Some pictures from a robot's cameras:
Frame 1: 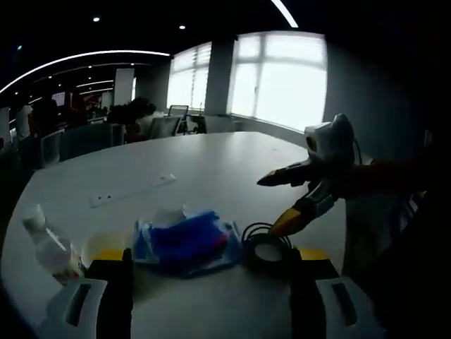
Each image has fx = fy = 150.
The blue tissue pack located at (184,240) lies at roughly 26.0 cm from the camera.
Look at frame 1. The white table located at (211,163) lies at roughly 60.4 cm from the camera.
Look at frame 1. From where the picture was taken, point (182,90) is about 349.0 cm away.
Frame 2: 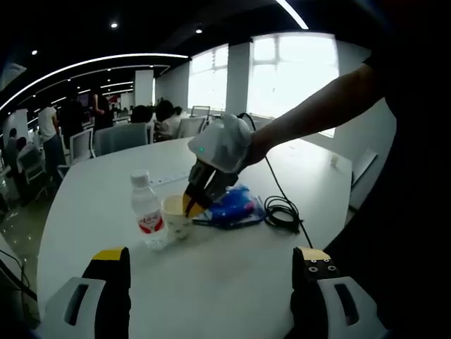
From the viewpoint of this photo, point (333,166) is 75.7 cm away.
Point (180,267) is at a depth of 25.8 cm.
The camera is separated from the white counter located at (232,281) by 23.4 cm.
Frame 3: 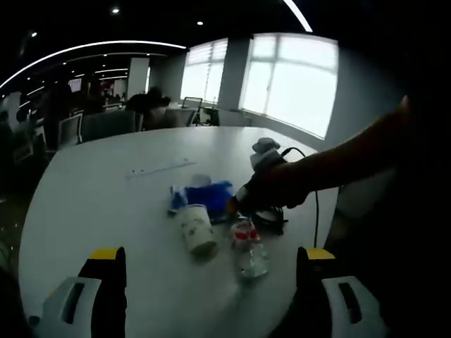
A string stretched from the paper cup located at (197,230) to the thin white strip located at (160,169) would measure 32.1 cm.
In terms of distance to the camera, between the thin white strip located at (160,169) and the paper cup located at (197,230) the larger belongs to the thin white strip.
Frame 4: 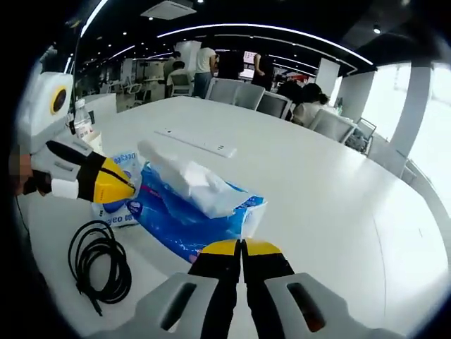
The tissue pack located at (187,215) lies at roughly 12.9 cm from the camera.
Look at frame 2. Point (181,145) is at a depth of 88.7 cm.
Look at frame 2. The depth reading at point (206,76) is 340.8 cm.
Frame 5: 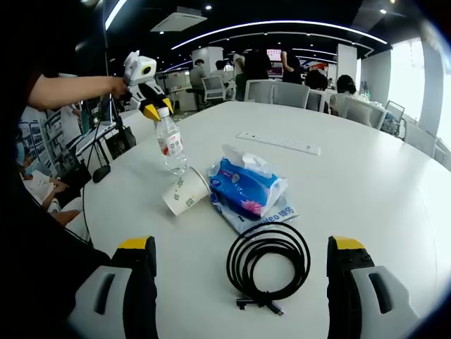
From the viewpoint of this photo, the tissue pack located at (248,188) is 26.1 cm away.
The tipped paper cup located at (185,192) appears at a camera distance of 25.8 cm.
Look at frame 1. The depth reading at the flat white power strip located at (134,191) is 40.1 cm.
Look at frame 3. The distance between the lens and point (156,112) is 129.0 cm.
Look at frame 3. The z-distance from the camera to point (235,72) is 254.7 cm.
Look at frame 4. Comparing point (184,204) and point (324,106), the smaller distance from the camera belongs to point (184,204).
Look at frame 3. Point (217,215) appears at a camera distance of 36.5 cm.
